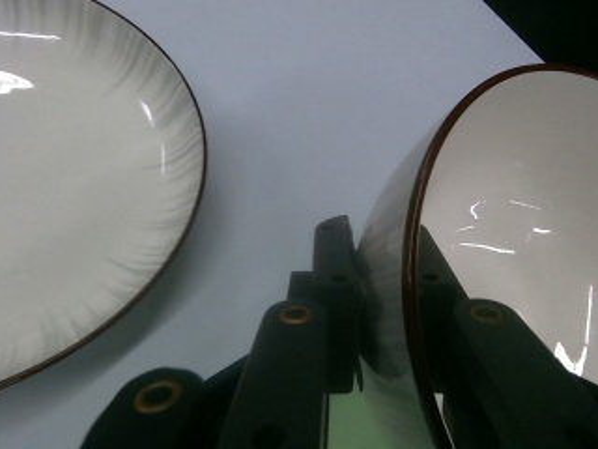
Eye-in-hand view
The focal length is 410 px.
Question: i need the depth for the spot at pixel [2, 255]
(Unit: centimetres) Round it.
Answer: 17 centimetres.

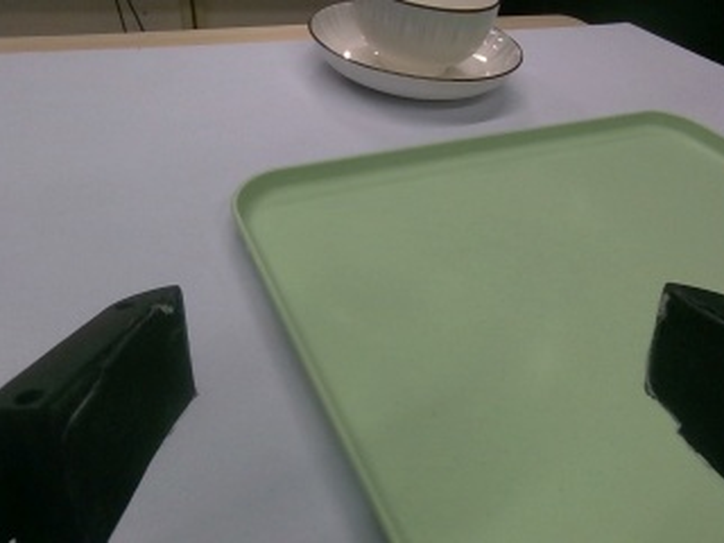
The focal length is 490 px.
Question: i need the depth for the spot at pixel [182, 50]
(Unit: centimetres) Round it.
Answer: 41 centimetres.

